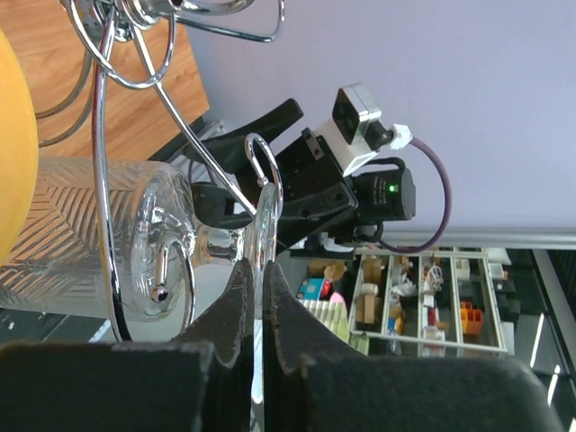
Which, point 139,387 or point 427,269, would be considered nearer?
point 139,387

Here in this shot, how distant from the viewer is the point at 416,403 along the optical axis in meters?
0.03

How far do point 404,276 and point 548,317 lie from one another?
1499mm

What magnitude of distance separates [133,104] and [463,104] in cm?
56.0

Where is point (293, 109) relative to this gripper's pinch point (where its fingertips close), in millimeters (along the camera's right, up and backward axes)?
(16, 123, -232)

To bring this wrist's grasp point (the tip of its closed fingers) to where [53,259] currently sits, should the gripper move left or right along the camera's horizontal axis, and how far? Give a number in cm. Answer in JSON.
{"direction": "left", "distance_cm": 7.2}

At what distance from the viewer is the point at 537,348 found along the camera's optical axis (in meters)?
4.13

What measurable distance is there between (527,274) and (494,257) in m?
0.41

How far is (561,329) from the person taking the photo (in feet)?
13.29

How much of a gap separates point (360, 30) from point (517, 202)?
444 millimetres

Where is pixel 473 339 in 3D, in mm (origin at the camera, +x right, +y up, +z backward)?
(2012, -1348, -4335)

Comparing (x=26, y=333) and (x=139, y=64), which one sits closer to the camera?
(x=26, y=333)

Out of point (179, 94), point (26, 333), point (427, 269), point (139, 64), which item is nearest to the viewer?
point (26, 333)

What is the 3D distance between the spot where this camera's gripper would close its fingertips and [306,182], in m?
0.23

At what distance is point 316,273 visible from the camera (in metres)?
4.43

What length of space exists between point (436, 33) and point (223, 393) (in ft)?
2.40

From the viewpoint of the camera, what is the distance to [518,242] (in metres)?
0.79

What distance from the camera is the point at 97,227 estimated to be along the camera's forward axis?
0.13 meters

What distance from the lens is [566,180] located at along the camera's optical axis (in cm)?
72.8

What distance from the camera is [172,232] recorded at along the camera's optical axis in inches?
5.85

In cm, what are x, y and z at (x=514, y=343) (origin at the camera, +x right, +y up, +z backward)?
(237.9, -134.6, -422.3)

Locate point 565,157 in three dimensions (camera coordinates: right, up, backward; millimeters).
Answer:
(484, 102, -708)

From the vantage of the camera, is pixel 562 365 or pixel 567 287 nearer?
pixel 562 365

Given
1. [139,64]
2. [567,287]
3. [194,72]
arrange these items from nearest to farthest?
[139,64]
[194,72]
[567,287]

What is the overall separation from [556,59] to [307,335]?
739 mm

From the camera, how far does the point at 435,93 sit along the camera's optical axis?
2.311ft

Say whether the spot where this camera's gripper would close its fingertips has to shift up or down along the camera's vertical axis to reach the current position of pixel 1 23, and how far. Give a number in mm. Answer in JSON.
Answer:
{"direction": "up", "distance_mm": 226}
